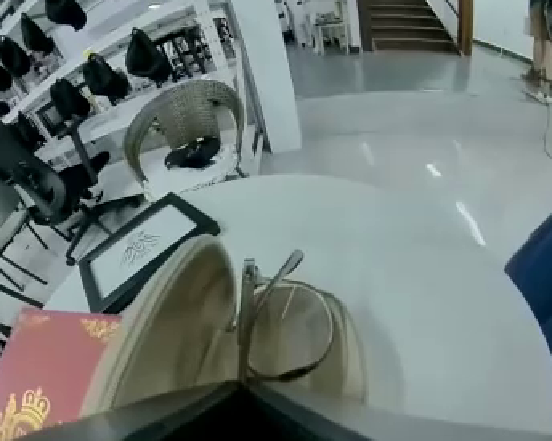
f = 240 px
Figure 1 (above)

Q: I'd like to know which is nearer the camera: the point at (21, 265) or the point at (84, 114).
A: point at (84, 114)
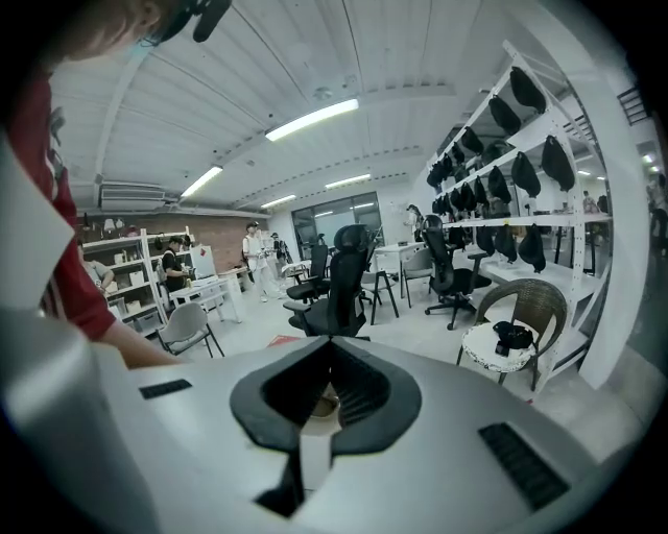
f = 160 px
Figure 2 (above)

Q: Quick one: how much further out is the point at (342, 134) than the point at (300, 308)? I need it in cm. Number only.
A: 126.5
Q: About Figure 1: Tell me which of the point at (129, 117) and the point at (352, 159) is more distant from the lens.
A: point at (352, 159)
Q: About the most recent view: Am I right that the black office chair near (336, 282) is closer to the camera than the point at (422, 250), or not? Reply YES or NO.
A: YES.
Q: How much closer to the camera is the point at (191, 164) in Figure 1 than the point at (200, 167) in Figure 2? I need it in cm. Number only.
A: 120.0
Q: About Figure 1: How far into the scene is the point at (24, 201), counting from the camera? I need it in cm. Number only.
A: 97.6
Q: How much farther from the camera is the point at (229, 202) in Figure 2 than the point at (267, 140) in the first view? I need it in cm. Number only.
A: 251.3
